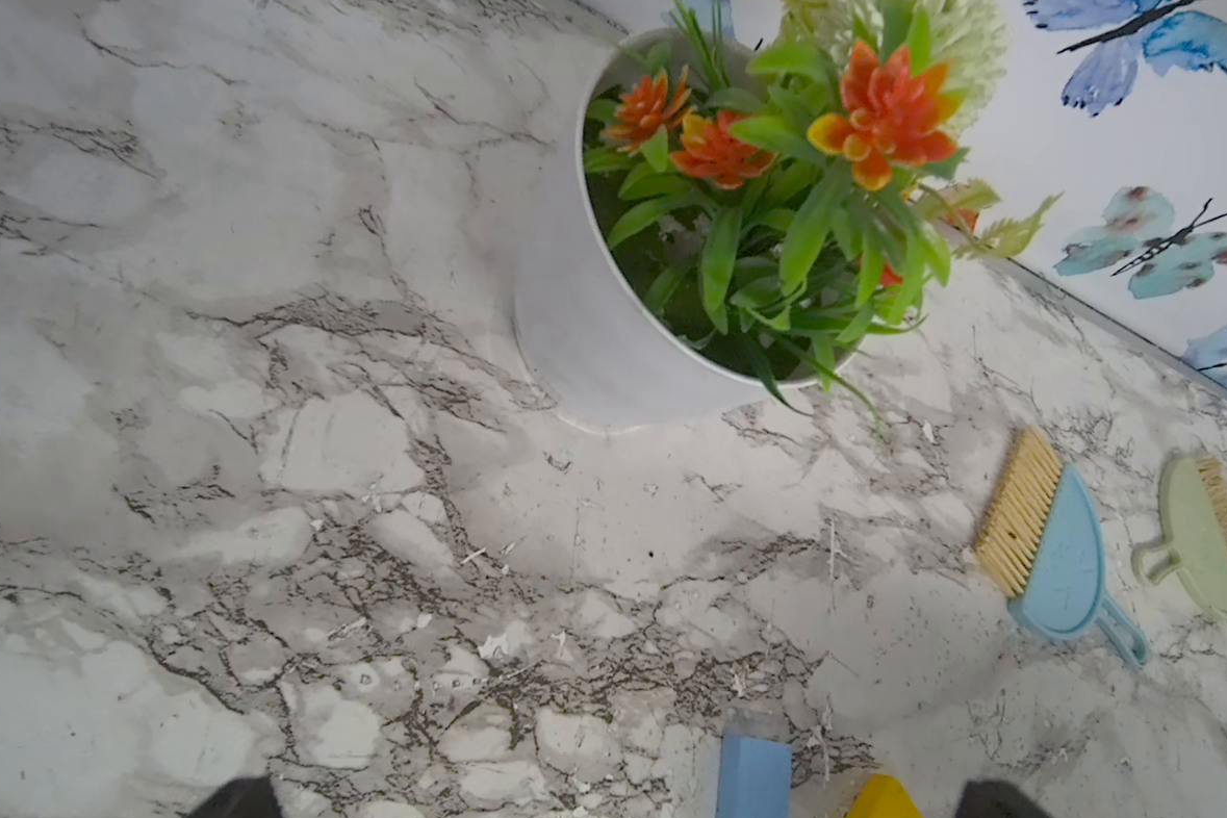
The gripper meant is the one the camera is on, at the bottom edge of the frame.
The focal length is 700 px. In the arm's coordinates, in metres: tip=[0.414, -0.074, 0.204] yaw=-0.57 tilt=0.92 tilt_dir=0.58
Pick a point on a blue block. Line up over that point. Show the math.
Blue block: pixel (757, 766)
Going straight down, the gripper lands at: (361, 732)
Offset right in the image ~ 0.166 m
Offset up in the image ~ -0.017 m
Image right, in the arm's axes = (cos(yaw), sin(yaw)) = (cos(-0.57), sin(-0.57)) = (0.842, -0.540)
Image up, in the arm's axes = (-sin(yaw), cos(yaw)) = (0.540, 0.842)
Move = offset right * image right + offset up * image up = 0.166 * (0.842, -0.540) + (-0.017) * (0.540, 0.842) = (0.131, -0.104) m
Goal = tip + move = (0.414, -0.074) + (0.131, -0.104) = (0.545, -0.178) m
Length of the move = sqrt(0.131**2 + (-0.104)**2) = 0.167 m
Lined up before moving (within 0.02 m)? 0.167 >= 0.02, so no
